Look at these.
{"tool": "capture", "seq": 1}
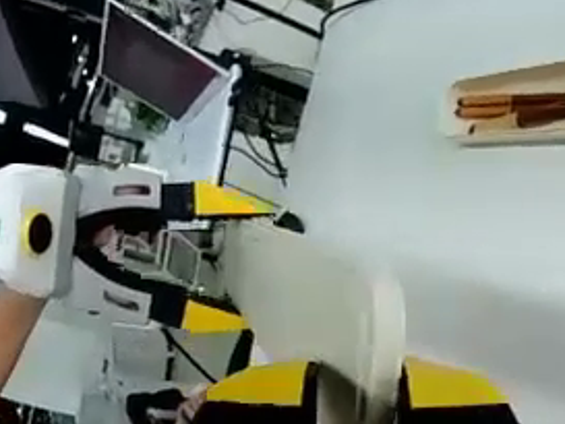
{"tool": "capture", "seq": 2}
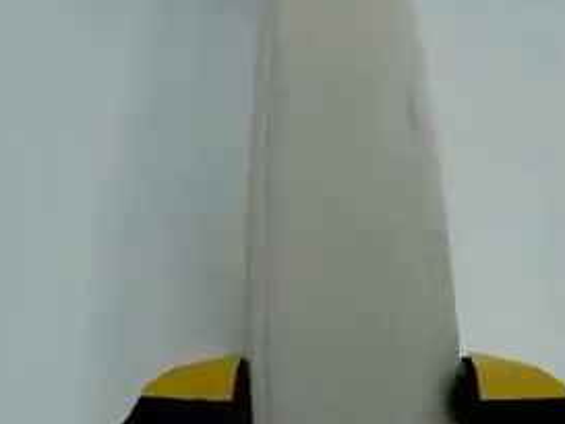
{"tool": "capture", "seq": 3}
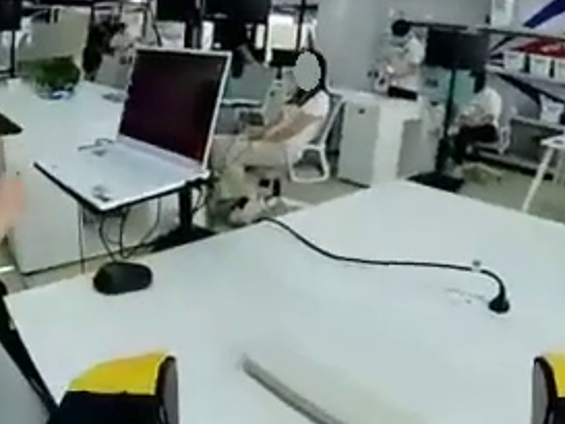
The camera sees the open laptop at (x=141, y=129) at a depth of 99.3 centimeters.
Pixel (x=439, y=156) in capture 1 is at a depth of 36.8 centimeters.
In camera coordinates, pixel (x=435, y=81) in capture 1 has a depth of 39.5 centimeters.
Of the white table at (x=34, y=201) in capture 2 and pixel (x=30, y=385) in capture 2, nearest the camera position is pixel (x=30, y=385) in capture 2.
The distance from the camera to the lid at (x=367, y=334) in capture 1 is 10.8 centimeters.
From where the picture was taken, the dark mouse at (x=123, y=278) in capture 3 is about 65.7 centimeters away.
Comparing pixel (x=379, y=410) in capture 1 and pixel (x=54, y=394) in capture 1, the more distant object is pixel (x=54, y=394) in capture 1.
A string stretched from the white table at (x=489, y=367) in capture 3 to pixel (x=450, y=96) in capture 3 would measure 424.1 centimeters.
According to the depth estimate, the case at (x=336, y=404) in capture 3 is 46.2 centimeters from the camera.
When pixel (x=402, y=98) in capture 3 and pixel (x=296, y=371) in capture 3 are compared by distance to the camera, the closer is pixel (x=296, y=371) in capture 3.
